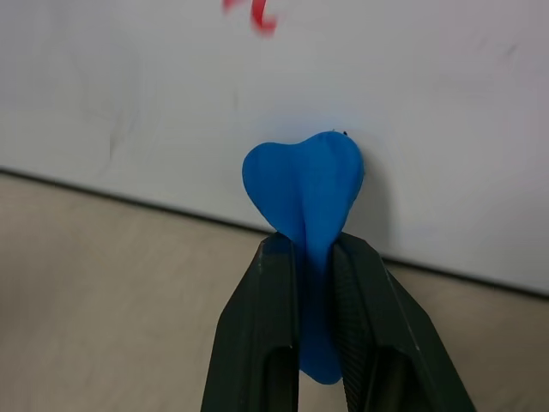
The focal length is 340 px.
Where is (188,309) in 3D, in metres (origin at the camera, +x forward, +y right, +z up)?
(0.130, -0.032, -0.040)

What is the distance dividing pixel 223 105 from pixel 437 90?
60mm

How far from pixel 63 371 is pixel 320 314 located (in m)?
0.101

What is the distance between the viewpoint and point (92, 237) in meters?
0.141

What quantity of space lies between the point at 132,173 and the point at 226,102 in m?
0.053

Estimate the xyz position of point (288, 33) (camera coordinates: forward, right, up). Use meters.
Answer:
(0.086, 0.005, 0.044)

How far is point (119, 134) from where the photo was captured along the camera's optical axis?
0.119 metres

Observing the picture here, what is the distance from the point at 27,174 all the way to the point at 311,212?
130mm

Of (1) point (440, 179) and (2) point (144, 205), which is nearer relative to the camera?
(1) point (440, 179)

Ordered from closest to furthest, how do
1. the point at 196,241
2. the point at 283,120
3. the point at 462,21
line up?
the point at 462,21 → the point at 283,120 → the point at 196,241

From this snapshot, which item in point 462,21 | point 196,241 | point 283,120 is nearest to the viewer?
point 462,21

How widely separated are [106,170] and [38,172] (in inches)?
1.43

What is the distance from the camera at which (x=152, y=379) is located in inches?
4.79

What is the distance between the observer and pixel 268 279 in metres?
0.072

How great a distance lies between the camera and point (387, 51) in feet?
0.272

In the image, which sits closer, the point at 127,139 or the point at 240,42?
the point at 240,42

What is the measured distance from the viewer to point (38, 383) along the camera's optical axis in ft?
0.399

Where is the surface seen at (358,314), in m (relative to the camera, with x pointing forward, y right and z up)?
(0.064, 0.017, -0.021)

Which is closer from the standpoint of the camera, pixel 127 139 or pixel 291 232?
pixel 291 232

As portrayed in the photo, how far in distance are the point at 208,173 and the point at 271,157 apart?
0.036 meters

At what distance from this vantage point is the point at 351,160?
0.089 meters

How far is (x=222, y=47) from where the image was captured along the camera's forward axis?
9.1 cm

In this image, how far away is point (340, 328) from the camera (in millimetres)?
77
